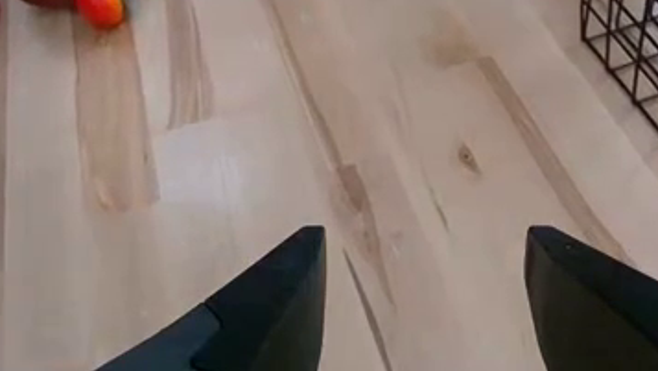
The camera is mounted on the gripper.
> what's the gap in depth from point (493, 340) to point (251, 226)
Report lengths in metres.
0.051
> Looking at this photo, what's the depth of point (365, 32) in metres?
0.402
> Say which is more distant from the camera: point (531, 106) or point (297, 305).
point (531, 106)
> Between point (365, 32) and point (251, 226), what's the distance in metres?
0.158
